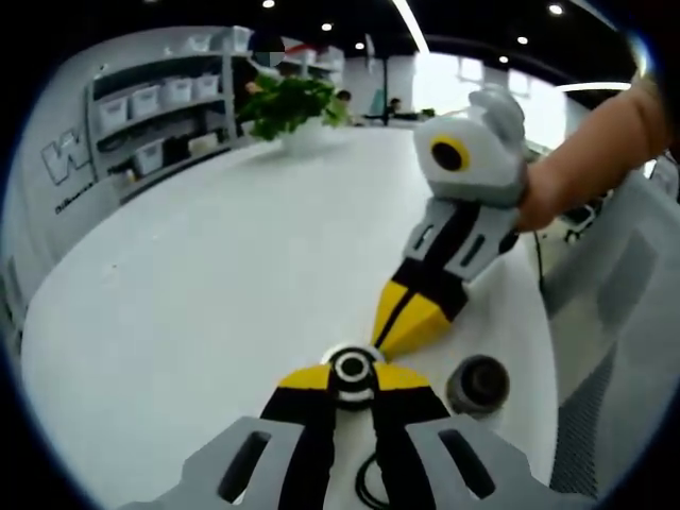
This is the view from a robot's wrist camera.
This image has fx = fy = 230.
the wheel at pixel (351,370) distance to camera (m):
0.118
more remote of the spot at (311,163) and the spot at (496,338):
spot at (311,163)
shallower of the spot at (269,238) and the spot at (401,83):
spot at (269,238)
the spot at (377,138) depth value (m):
0.937
